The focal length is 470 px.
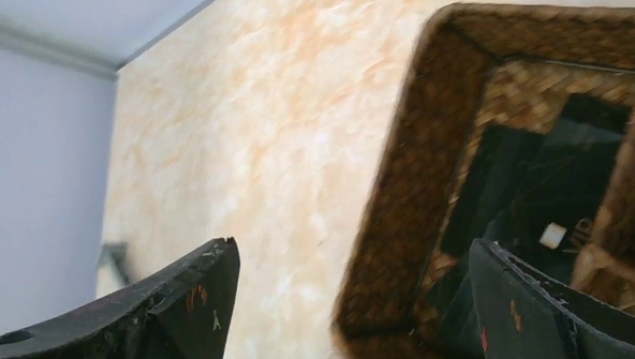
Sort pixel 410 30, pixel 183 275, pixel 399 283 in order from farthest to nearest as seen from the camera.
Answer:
pixel 410 30 → pixel 399 283 → pixel 183 275

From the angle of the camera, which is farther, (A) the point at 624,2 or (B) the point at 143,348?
(A) the point at 624,2

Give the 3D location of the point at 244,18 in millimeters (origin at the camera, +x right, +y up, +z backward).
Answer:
(-79, 177, -522)

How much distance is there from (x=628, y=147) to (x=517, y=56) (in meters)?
0.125

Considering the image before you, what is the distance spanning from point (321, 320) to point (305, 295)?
28 millimetres

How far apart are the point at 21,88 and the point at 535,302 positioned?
807 mm

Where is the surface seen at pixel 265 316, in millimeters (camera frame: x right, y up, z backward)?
(-45, -121, -413)

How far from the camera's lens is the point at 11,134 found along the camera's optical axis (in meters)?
0.704

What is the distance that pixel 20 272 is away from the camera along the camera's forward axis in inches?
26.89

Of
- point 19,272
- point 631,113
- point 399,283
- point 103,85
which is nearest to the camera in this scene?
point 631,113

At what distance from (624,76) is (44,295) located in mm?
755

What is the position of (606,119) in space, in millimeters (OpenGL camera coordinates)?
(151, 31, -227)

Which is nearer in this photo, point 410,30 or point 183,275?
point 183,275

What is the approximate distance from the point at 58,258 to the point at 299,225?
19.26 inches

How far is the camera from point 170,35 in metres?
0.654

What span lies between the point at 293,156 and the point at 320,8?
5.51 inches

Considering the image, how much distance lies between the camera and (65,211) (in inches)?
28.93

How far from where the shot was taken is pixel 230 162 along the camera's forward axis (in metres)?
0.493

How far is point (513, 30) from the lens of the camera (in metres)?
0.221

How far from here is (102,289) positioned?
0.673 meters

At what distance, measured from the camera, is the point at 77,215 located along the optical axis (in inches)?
29.29

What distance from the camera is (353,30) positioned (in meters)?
0.391

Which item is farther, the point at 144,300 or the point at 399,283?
the point at 399,283
